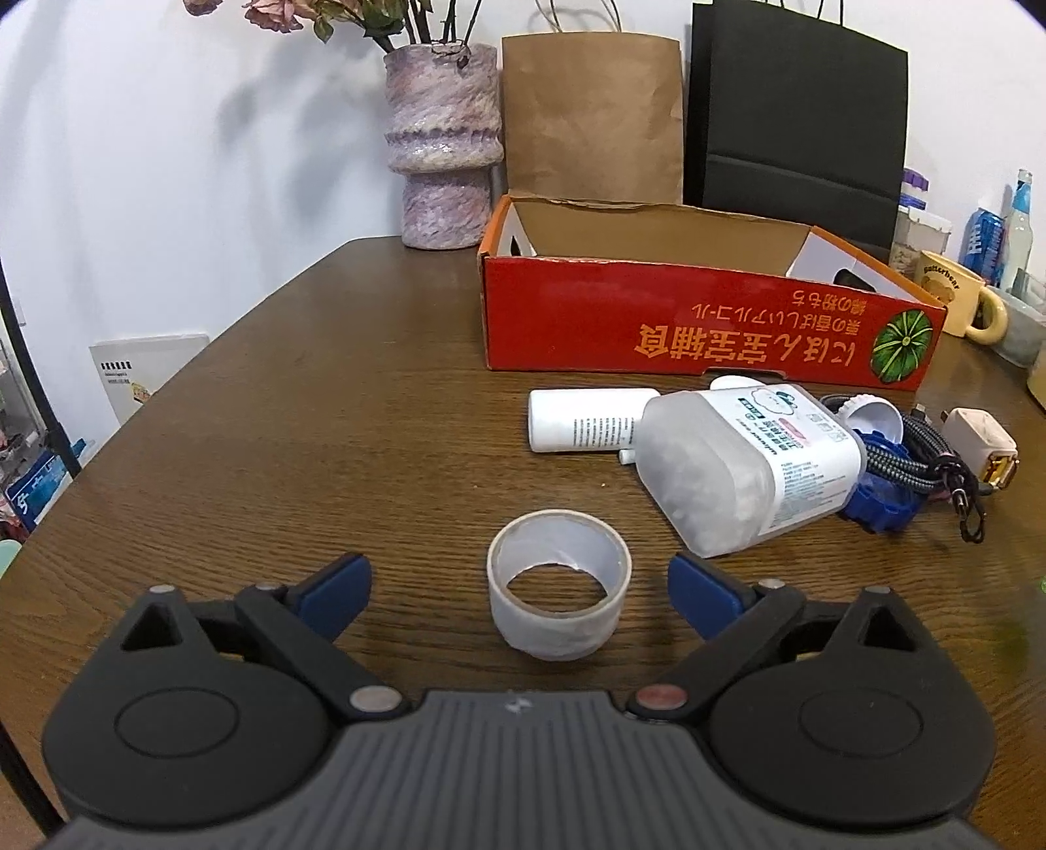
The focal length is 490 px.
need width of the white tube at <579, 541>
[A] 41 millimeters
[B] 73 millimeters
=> A
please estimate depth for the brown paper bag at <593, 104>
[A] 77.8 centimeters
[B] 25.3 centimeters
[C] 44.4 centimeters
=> C
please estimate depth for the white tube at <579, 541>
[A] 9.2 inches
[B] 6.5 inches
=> B
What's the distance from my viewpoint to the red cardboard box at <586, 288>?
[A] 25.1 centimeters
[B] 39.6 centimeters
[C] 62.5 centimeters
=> A
